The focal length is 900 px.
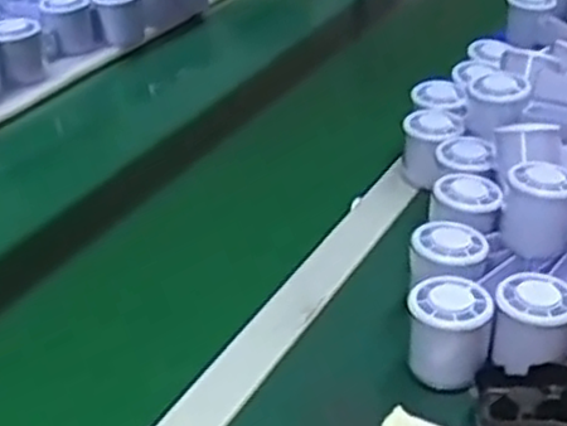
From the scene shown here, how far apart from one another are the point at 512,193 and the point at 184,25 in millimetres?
626

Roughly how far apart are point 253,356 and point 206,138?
35.5 centimetres

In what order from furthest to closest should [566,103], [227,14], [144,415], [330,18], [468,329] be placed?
[330,18]
[227,14]
[566,103]
[144,415]
[468,329]

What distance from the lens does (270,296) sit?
2.347 ft

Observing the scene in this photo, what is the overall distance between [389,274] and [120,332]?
0.696 feet

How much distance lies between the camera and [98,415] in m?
0.650

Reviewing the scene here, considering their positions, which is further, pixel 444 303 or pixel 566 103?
pixel 566 103

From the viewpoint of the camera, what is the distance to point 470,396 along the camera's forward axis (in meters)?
0.577

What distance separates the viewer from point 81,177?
1.066 metres

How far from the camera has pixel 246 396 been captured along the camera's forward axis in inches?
23.85

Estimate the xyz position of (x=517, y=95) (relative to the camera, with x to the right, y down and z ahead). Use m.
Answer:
(0.201, -0.101, 0.752)

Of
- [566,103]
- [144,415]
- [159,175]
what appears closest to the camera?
[144,415]

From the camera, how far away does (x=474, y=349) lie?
0.594 m

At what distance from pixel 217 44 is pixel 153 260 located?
54.4 centimetres

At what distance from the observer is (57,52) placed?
3.368 ft

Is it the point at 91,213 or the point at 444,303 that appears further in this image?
the point at 91,213

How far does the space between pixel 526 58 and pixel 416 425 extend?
38.5 cm

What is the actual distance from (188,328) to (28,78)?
43.1cm

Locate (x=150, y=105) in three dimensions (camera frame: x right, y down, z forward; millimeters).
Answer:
(-167, -136, 1148)

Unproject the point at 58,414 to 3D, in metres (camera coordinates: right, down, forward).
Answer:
(-0.155, 0.139, 0.645)

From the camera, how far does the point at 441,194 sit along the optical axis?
0.700m

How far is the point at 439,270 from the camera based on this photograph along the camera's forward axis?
62.9 centimetres
